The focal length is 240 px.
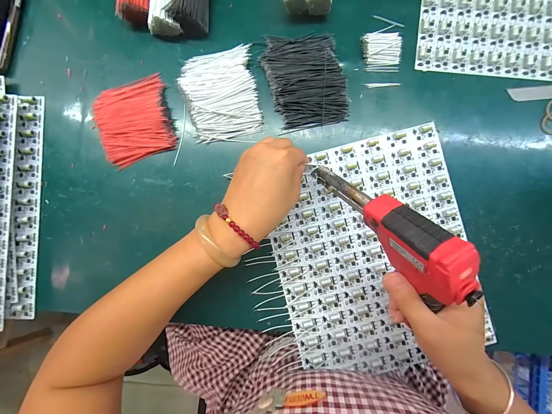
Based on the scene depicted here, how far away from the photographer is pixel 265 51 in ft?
1.03

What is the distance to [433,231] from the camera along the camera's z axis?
0.17 meters

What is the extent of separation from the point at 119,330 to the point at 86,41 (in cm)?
36.5

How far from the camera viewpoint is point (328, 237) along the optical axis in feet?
1.02

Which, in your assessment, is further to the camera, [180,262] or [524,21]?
[524,21]

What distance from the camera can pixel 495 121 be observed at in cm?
31.2

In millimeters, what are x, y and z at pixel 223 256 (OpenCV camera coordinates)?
(-50, 48, 229)

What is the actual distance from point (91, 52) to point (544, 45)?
0.59 meters

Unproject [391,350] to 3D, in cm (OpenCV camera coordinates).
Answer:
(14.7, 18.2, 30.5)

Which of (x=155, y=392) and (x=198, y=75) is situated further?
(x=155, y=392)

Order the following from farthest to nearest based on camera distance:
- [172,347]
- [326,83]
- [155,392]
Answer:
[155,392], [172,347], [326,83]

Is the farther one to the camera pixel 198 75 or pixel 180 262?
pixel 198 75

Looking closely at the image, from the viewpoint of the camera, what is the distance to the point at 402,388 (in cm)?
26.2

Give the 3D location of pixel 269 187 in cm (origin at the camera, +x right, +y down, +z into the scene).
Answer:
(-0.7, -1.8, 22.7)

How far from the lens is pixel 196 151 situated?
12.65 inches

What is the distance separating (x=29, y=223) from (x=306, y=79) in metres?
0.40

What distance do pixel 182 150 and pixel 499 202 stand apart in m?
0.42

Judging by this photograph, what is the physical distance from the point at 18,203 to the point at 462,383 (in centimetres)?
53.0

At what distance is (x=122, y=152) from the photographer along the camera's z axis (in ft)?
1.03

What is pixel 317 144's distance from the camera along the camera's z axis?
319mm

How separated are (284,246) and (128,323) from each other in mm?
183

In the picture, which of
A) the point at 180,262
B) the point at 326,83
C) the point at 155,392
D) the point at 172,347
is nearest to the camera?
the point at 180,262

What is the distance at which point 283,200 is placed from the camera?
23.8 cm
